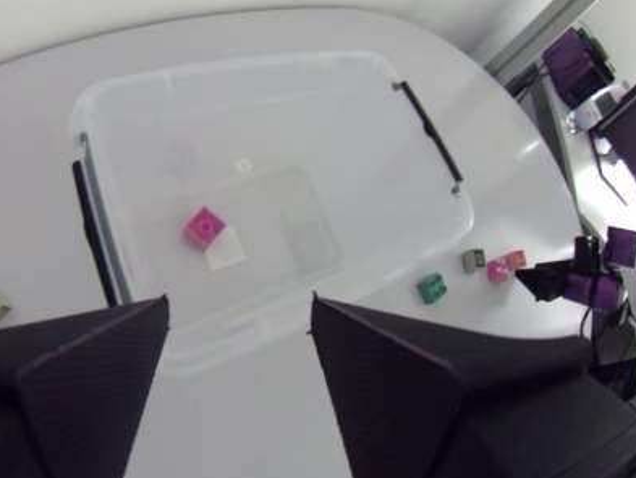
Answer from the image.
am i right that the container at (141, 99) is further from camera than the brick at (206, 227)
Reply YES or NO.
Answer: NO
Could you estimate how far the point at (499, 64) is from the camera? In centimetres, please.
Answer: approx. 80.0 centimetres
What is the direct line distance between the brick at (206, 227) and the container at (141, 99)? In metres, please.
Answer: approx. 0.161 metres
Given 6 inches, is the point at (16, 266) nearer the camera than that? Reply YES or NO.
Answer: NO
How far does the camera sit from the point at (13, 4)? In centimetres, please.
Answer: approx. 25.5 centimetres
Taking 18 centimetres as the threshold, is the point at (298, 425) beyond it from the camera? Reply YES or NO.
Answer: YES
